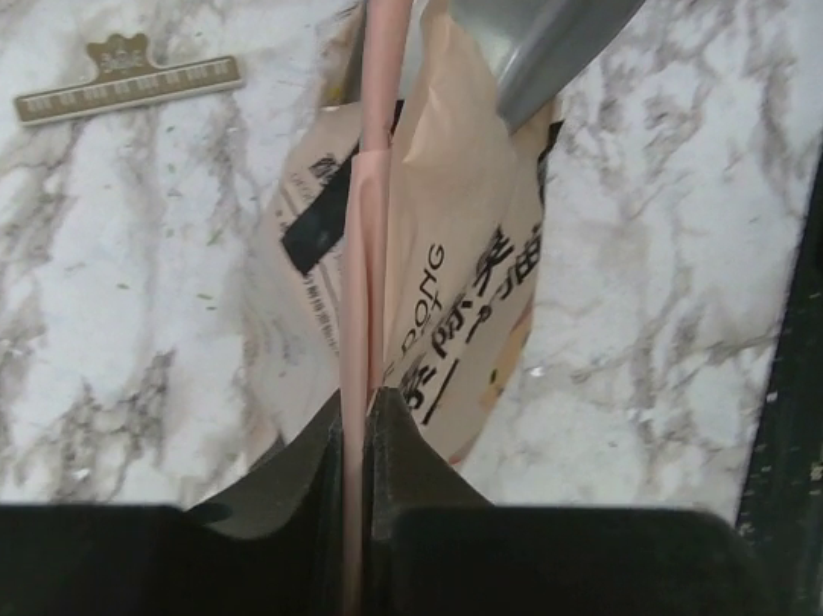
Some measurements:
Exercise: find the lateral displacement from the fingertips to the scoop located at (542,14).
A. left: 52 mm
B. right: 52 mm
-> B
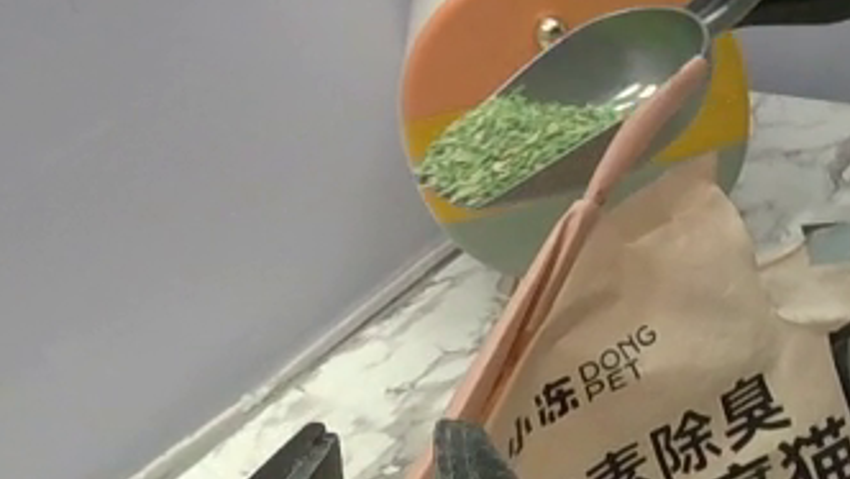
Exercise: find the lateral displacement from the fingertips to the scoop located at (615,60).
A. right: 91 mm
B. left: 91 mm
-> A
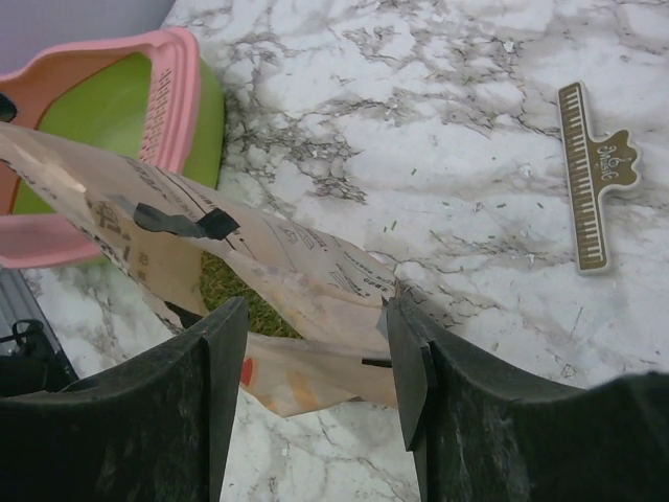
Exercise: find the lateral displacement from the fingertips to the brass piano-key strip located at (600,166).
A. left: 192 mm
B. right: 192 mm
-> B
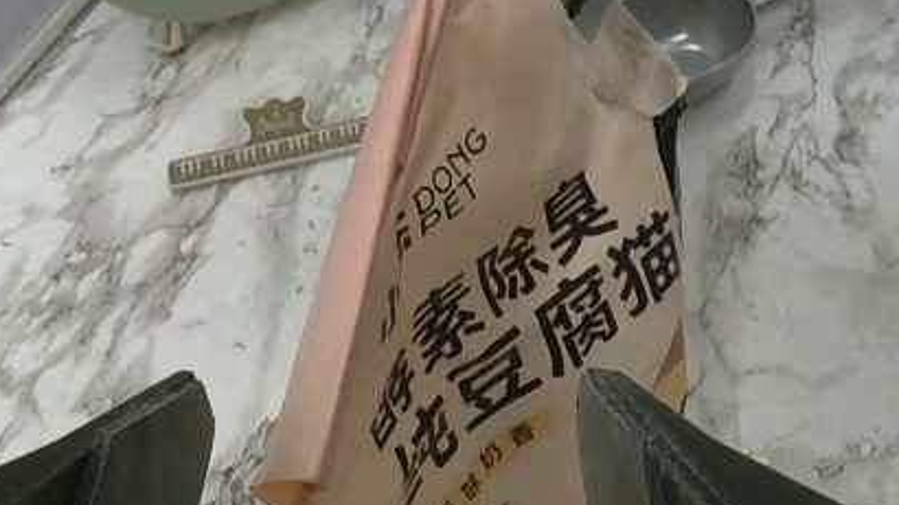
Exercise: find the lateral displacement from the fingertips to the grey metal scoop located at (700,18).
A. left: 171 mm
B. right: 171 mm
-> B
